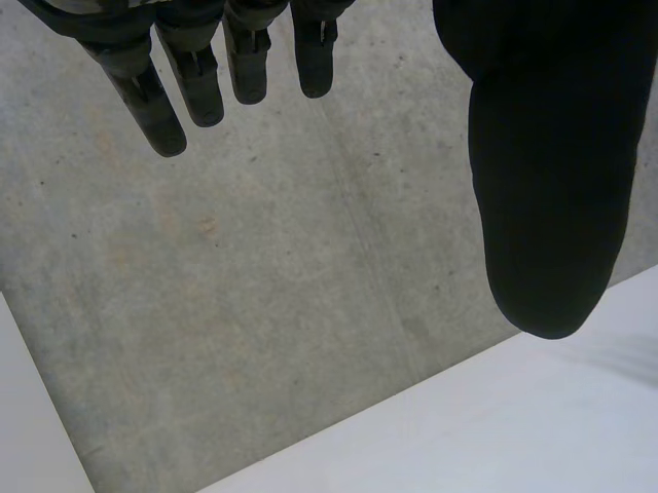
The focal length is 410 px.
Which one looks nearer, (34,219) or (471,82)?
(34,219)

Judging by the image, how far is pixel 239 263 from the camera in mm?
687

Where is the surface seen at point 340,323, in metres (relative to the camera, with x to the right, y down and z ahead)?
(0.019, 0.131, 0.726)

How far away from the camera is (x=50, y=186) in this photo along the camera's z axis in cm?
62.6

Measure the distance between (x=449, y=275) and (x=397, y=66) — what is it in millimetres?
402

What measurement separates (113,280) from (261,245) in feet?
0.798

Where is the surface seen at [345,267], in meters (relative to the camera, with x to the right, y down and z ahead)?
(0.029, 0.032, 0.725)

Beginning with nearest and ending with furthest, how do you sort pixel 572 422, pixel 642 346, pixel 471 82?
pixel 572 422 → pixel 642 346 → pixel 471 82

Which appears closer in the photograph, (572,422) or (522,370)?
(572,422)

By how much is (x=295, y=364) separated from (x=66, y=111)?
0.554m

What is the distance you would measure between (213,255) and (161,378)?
221 millimetres

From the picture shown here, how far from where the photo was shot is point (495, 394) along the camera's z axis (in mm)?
642

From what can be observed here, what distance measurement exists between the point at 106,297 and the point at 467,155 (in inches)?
27.04

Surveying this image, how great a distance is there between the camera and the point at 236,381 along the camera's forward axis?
690mm

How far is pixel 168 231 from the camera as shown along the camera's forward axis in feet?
2.173

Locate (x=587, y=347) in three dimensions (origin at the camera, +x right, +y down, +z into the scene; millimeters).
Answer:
(430, 164, 668)

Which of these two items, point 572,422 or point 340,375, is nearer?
point 572,422

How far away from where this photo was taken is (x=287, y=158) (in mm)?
700

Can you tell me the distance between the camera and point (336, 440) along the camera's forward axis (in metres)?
0.680

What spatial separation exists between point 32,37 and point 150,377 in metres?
0.563

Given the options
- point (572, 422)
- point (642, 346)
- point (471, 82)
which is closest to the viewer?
point (572, 422)

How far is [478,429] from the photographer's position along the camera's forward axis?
1.907ft

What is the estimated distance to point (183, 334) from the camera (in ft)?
2.201
